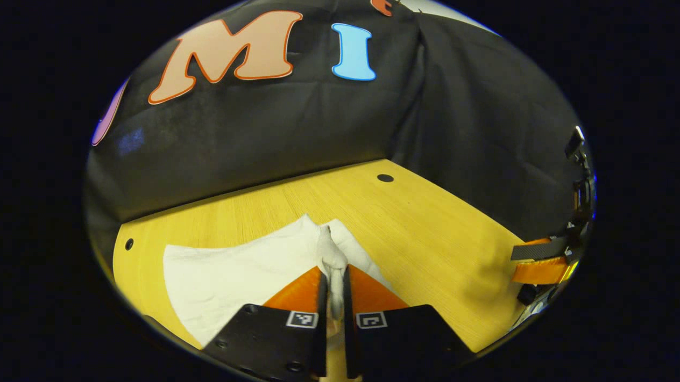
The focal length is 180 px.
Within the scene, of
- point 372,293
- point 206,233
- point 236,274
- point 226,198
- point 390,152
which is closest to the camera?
point 372,293

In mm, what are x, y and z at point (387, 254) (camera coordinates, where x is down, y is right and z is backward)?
(128, 84, -278)

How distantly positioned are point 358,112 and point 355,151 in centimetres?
15.0

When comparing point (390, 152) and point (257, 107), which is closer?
point (257, 107)

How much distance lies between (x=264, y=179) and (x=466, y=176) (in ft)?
2.752

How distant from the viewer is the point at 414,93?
0.522 meters

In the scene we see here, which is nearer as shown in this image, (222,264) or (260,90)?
(222,264)

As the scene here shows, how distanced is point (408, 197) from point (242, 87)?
0.512 meters

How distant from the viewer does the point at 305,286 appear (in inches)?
3.57

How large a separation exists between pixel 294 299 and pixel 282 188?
1.319 feet

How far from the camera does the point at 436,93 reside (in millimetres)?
576

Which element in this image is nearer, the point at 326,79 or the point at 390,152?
the point at 326,79

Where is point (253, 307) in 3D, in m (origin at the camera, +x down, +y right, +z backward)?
(0.064, -0.042, -0.058)

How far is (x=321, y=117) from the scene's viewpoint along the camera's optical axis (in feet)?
1.350

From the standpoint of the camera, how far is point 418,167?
735mm

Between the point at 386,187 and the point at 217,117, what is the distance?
48.4 cm

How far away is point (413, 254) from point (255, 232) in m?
0.308

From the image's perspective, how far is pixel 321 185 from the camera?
47.7 cm

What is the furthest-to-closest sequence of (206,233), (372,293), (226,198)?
(226,198)
(206,233)
(372,293)

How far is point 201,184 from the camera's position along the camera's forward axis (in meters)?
0.340

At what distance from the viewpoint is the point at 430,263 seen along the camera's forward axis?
257 mm

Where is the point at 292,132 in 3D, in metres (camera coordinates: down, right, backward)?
(-0.166, -0.118, -0.397)

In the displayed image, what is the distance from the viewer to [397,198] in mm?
443
